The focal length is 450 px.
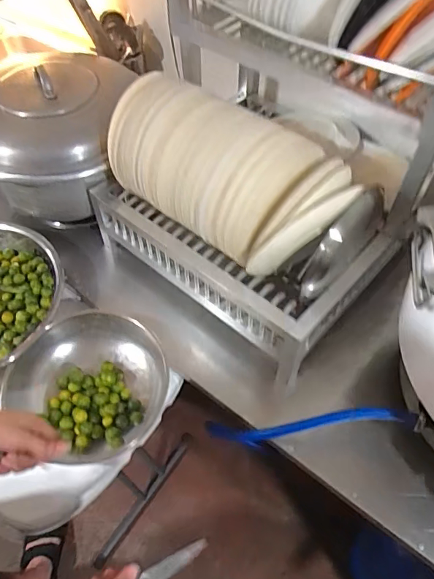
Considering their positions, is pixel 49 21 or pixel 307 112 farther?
pixel 49 21

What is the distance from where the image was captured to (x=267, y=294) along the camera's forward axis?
2.457 feet

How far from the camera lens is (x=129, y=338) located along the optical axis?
2.835ft

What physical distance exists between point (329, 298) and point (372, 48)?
1.192ft

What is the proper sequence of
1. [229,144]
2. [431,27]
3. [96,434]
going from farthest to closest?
[96,434], [229,144], [431,27]

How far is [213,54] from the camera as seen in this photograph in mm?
834

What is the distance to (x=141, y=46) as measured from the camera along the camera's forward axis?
129.1cm

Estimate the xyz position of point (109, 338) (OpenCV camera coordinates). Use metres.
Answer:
(-0.214, 0.099, 0.885)

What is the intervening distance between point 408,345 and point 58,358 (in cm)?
61.0

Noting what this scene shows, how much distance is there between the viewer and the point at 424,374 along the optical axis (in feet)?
2.036

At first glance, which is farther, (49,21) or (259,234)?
(49,21)

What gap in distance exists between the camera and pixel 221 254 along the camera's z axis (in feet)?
2.663

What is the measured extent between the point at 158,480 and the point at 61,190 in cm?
94.9

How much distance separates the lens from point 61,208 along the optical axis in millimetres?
941

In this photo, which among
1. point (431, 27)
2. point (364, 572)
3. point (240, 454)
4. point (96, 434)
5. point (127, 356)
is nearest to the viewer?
point (431, 27)

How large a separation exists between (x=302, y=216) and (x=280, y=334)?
7.52 inches

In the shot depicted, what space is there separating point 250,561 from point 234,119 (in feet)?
4.010

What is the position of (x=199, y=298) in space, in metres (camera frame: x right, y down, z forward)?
(-0.033, 0.018, 0.849)

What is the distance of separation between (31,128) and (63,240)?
26.0 centimetres

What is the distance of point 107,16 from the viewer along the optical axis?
1268 millimetres

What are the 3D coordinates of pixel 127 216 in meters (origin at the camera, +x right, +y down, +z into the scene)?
(-0.173, -0.140, 0.863)

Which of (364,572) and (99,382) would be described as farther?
(364,572)

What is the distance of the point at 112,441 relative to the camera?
2.493 ft
